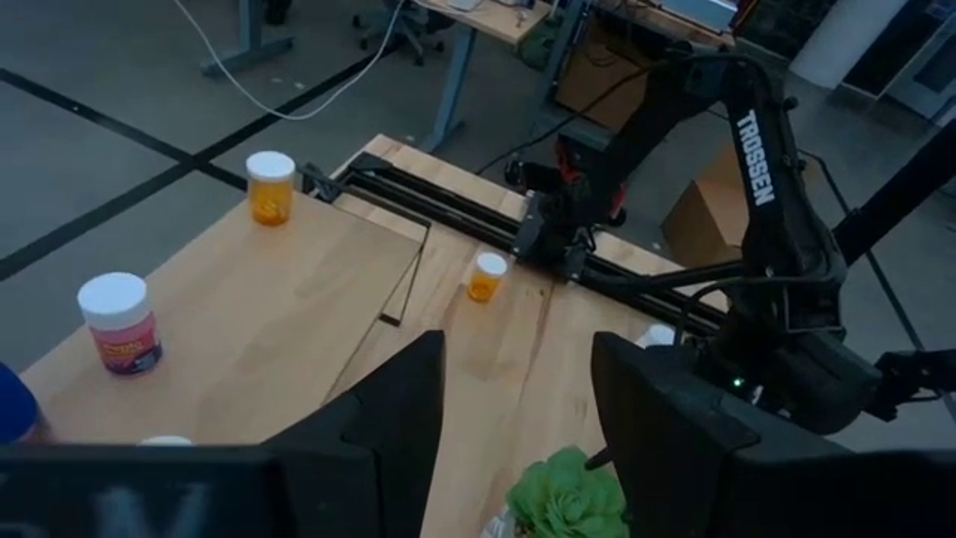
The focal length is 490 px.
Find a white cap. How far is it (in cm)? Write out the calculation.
Location: (111, 298)
Edge pixels: (109, 274), (117, 329)
Apparent size = √((117 − 109)² + (329 − 274)²) = 56 px
Physical size ≈ 3.8 cm
Distance = focal length × physical size / apparent size = 490 × 3.8 / 56 = 33.2 cm
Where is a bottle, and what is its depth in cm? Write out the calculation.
Location: (271, 165)
Edge pixels: (271, 151), (271, 224)
Apparent size = 224 − 151 = 73 px
Physical size ≈ 7.6 cm
Distance = focal length × physical size / apparent size = 490 × 7.6 / 73 = 51.0 cm
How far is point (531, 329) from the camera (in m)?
0.726
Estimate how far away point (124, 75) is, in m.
2.258
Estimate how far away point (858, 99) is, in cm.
548.6
